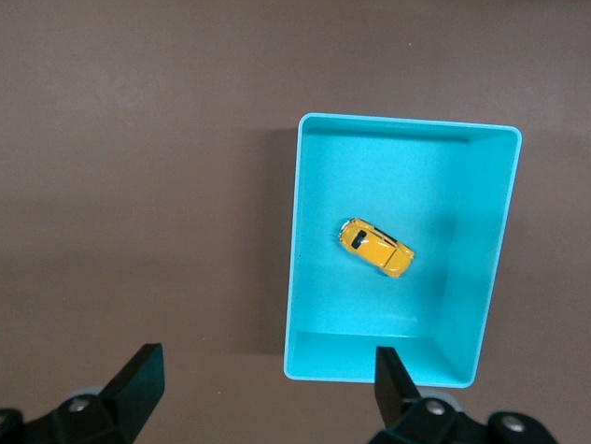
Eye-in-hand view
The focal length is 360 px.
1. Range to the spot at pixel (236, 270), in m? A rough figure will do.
0.52 m from the camera.
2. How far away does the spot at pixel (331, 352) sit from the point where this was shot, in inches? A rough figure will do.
About 20 in.
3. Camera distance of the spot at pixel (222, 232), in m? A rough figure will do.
Roughly 0.51 m.
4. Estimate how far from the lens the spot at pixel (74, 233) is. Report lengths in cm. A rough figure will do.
Close to 51 cm.
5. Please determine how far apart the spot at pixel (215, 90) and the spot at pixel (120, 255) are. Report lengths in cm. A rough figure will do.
~27 cm
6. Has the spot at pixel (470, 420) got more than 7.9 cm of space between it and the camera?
yes
